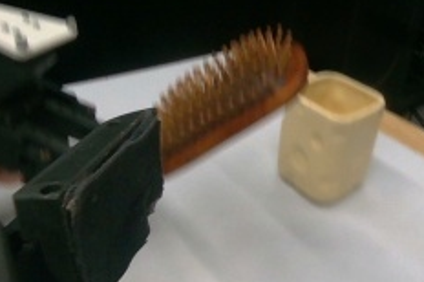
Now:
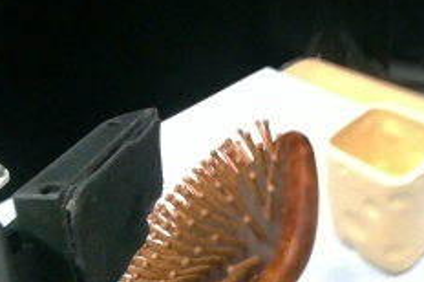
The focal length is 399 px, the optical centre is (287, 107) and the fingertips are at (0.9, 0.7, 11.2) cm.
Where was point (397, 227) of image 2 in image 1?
[332, 160]
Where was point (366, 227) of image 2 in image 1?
[307, 160]
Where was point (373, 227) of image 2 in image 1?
[313, 159]
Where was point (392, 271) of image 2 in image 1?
[320, 203]
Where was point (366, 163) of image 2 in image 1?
[318, 105]
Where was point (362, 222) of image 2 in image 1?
[305, 155]
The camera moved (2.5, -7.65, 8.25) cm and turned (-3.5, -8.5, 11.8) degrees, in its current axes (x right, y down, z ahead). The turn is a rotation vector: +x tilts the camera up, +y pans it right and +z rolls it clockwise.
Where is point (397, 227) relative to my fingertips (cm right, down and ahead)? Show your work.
Match in image 1: (332, 160)
Lens distortion: small
Corrected for the turn = (332, 160) rotated by (3.5, 8.5, -11.8) degrees = (400, 120)
Shift in y = 120 − 227 = -107 px
Pixels from centre = 120 − 107 = 13 px
Depth = (focal length × move down − pixels from centre × move ahead) / shift = (399 × (-7.65) − 13 × 8.25) / (-107) = (-3052.35 − 107.25) / (-107) = -3159.6 / (-107) = 29.5 cm
Right of the camera = (x − centre x) × depth / focal length = (397 − 287) × 29.5 / 399 = 8.1 cm
Down from the camera = (y − centre y) × depth / focal length = (227 − 107) × 29.5 / 399 = 8.9 cm
From the fingertips = (right, down, depth) − fingertips = (8.1, 8.9, 29.5) − (0.9, 0.7, 11.2) = (7.2, 8.2, 18.3) cm
Between the fingers? no
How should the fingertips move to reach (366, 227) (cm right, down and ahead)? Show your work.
Match in image 1: (307, 160)
Lens distortion: small
Corrected for the turn = (307, 160) rotated by (3.5, 8.5, -11.8) degrees = (375, 125)
Shift in y = 125 − 227 = -102 px
Pixels from centre = 125 − 107 = 18 px
Depth = (focal length × move down − pixels from centre × move ahead) / shift = (399 × (-7.65) − 18 × 8.25) / (-102) = (-3052.35 − 148.5) / (-102) = -3200.85 / (-102) = 31.4 cm
Right of the camera = (x − centre x) × depth / focal length = (366 − 287) × 31.4 / 399 = 6.2 cm
Down from the camera = (y − centre y) × depth / focal length = (227 − 107) × 31.4 / 399 = 9.4 cm
From the fingertips = (right, down, depth) − fingertips = (6.2, 9.4, 31.4) − (0.9, 0.7, 11.2) = (5.3, 8.7, 20.2) cm
Between the fingers? no
